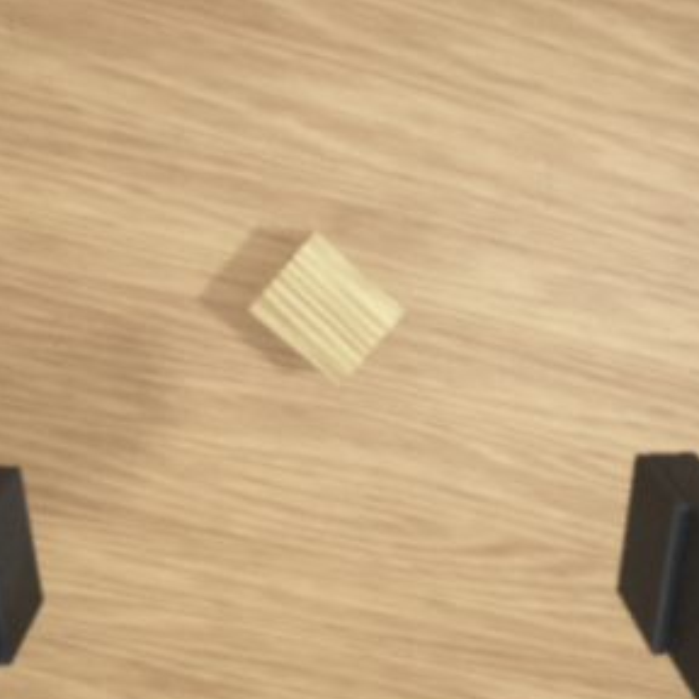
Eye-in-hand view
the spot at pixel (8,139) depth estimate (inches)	9.1
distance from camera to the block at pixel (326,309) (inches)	8.8
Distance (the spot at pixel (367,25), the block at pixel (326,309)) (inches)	3.1
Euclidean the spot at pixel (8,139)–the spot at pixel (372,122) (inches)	3.9
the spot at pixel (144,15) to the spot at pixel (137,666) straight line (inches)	7.6
